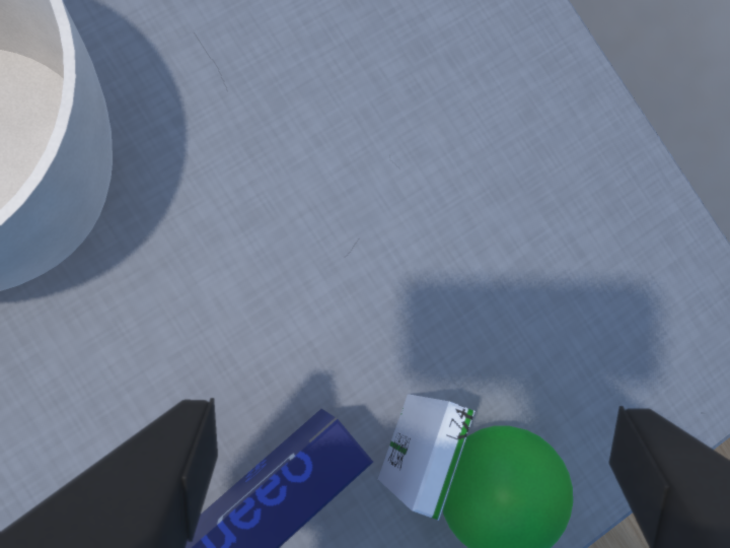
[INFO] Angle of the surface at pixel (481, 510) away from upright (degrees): 52 deg
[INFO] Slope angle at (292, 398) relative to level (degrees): 0 deg
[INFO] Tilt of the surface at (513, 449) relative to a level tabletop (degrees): 49 deg
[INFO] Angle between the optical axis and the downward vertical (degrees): 11 deg
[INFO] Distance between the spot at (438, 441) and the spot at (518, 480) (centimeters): 3 centimetres
